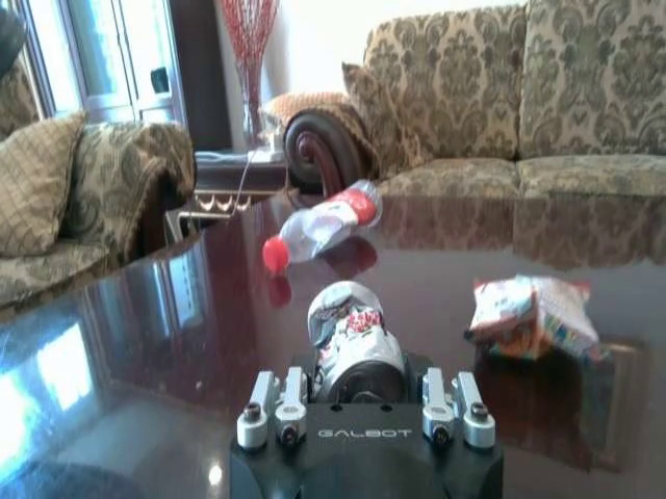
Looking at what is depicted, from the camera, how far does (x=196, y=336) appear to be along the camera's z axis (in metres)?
0.321

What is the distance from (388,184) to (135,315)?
953mm

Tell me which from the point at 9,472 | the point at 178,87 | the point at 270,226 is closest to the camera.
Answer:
the point at 9,472

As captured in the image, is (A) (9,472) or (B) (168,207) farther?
(B) (168,207)

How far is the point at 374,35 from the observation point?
1678mm

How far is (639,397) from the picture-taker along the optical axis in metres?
0.213

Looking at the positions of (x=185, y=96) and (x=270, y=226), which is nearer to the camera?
(x=270, y=226)

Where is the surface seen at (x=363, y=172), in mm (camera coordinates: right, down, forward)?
(99, -232, 1248)

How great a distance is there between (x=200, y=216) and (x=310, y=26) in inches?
44.16

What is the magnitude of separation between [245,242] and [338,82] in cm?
171.6

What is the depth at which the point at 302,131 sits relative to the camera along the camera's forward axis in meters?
1.259

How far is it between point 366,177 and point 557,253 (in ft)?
2.849

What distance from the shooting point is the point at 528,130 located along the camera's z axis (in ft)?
4.688

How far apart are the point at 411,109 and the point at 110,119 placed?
6.948ft

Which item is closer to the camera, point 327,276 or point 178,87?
point 327,276

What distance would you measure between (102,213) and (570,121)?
1686 millimetres

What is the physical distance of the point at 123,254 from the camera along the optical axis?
89.0 centimetres

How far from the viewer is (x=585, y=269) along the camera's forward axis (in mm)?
378

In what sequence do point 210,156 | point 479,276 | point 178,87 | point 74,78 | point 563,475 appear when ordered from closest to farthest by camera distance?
point 563,475 < point 479,276 < point 210,156 < point 178,87 < point 74,78

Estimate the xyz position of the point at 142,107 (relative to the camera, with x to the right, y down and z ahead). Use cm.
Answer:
(-131.6, -75.1, 226.2)

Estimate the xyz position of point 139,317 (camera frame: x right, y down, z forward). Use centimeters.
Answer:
(-21.3, 5.0, 36.2)

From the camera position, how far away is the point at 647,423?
196mm

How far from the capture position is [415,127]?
5.272ft
